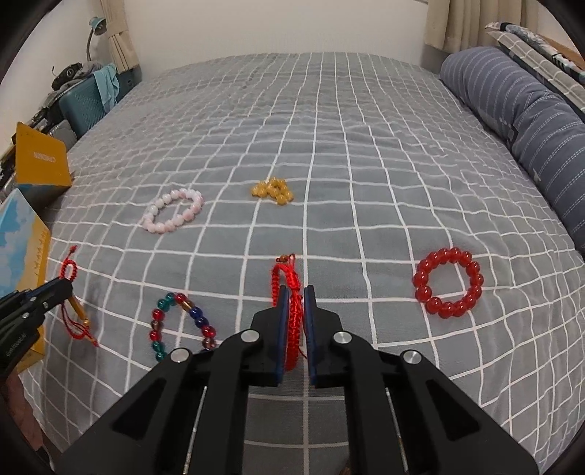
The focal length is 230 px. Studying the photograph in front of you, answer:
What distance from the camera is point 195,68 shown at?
28.09 inches

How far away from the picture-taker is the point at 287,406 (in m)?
0.119

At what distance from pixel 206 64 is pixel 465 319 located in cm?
117.5

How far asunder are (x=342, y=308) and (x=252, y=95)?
0.578m

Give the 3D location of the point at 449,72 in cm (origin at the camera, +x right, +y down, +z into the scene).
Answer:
(57.6, -63.2, 53.5)

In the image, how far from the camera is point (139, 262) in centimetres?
18.6

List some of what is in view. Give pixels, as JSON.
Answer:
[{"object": "red bead bracelet", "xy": [448, 287]}]

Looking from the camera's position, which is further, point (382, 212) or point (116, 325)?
point (382, 212)

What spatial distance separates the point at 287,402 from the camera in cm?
12.1

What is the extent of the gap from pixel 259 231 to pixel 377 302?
0.398ft

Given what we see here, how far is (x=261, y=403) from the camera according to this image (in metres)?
0.121

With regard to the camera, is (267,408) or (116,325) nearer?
(267,408)

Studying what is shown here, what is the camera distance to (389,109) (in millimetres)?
450

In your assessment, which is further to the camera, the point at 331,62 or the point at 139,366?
the point at 331,62

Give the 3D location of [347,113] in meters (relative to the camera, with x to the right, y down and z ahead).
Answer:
(0.104, -0.267, 0.421)

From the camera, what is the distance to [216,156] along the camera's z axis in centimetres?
31.1

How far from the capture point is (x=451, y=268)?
7.09 inches

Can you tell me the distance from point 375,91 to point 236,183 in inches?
21.81
